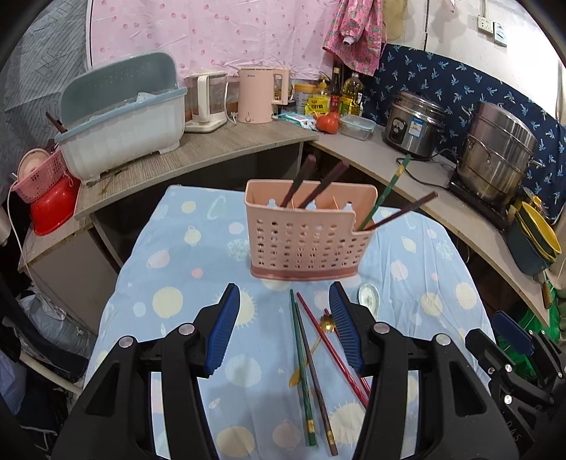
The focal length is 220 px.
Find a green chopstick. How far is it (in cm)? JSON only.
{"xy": [299, 344], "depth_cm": 26.8}
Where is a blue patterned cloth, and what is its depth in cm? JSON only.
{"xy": [191, 248], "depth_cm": 37.8}
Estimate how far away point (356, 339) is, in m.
0.07
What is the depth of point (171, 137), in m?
0.52
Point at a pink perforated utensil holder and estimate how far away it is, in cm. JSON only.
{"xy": [303, 245], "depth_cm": 29.7}
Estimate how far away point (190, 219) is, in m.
0.42
